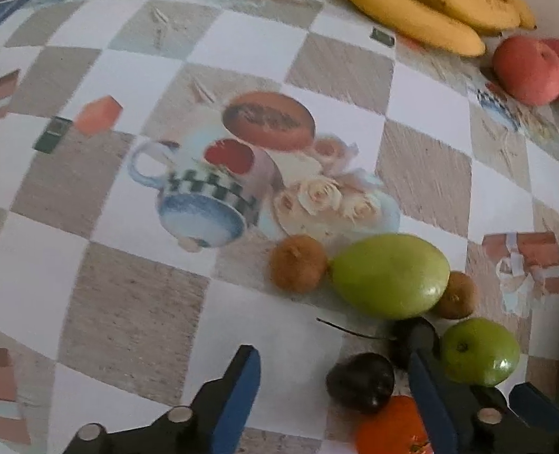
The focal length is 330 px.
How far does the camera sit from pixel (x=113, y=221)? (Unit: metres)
0.147 metres
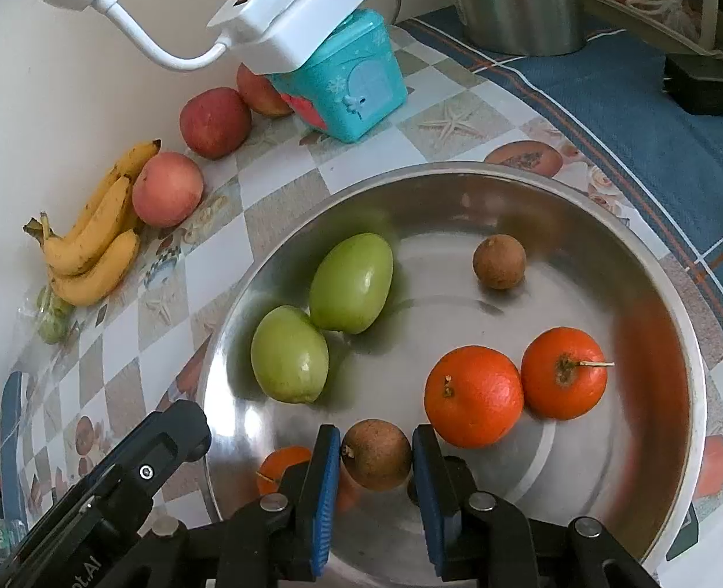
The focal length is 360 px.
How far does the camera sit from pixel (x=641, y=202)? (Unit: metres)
0.151 metres
